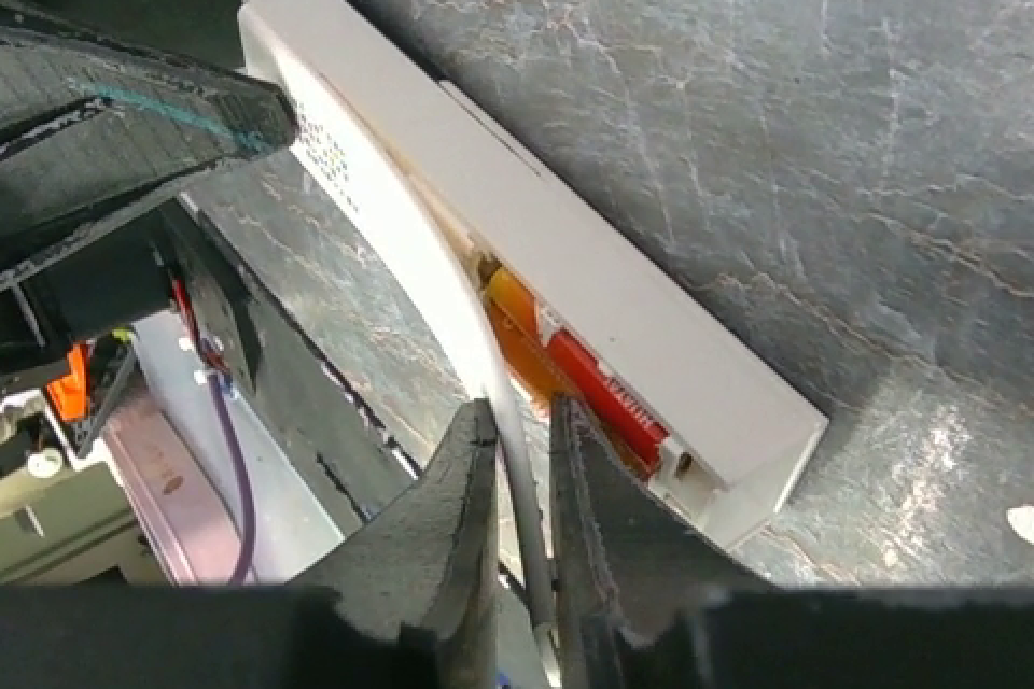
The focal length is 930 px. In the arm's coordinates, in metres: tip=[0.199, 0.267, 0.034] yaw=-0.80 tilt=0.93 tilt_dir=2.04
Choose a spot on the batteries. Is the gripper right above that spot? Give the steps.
Batteries: pixel (578, 367)
Where the gripper would land: (539, 409)
Offset right in the picture ≈ 0.005 m
Offset up in the picture ≈ 0.009 m
Picture right, in the arm's axes = (cos(yaw), sin(yaw)) = (cos(-0.80), sin(-0.80)) = (0.697, -0.717)
Picture up, in the arm's axes = (-sin(yaw), cos(yaw)) = (0.717, 0.697)
Move = offset right · picture right + offset up · picture up = 0.005 · (0.697, -0.717) + 0.009 · (0.717, 0.697) = (0.010, 0.003) m
Target = tip + move = (0.199, 0.267) + (0.010, 0.003) = (0.209, 0.270) m
Distance to move = √(0.010² + 0.003²) = 0.010 m
Lined up (within 0.02 m)? 0.010 < 0.02, so yes
